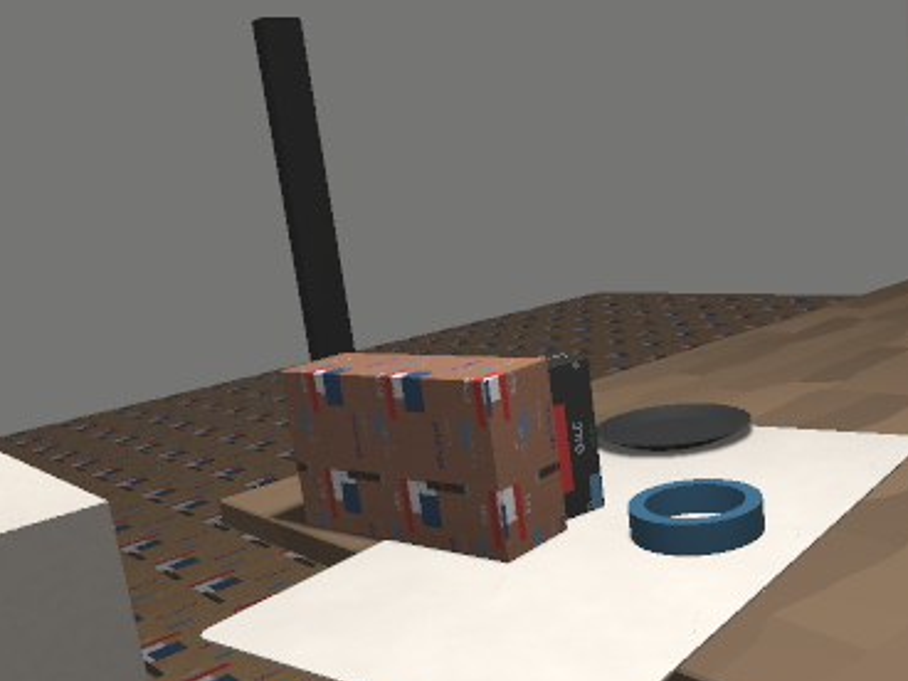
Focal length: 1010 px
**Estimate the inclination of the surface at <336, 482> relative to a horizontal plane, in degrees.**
90 degrees

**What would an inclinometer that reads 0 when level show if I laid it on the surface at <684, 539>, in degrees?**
90 degrees

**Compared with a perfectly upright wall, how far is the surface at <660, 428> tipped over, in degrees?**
88 degrees

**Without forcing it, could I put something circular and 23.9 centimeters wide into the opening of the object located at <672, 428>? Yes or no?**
no

